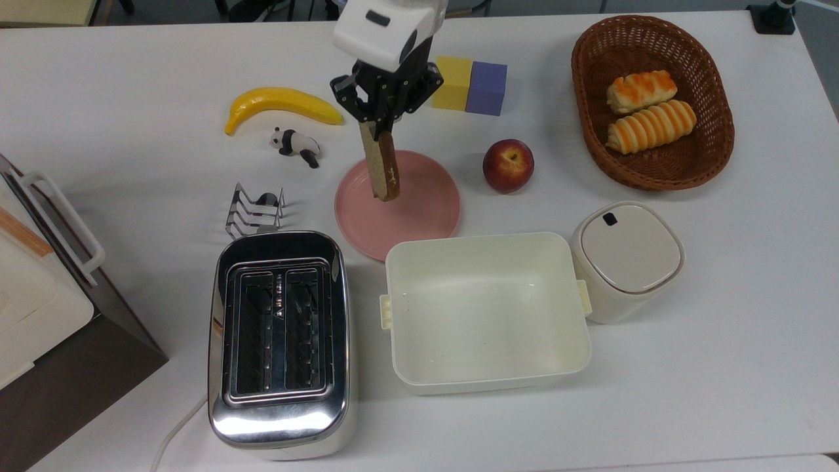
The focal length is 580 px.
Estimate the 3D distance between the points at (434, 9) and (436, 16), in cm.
1.2
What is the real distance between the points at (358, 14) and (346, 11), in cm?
1.2
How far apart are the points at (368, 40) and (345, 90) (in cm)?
12.9
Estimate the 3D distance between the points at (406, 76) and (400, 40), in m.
0.089
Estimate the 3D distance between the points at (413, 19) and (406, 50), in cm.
2.7
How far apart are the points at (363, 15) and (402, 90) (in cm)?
14.0
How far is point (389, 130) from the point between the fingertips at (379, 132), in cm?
1.9
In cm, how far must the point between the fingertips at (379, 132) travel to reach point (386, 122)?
2.5
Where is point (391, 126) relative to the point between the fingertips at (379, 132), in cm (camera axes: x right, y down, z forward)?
1.6, -0.4, -1.9
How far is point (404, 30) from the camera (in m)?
0.513
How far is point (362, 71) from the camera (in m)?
0.613
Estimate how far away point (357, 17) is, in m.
0.513
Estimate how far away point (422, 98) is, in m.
0.681
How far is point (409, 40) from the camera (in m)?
0.520
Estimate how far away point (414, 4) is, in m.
0.516
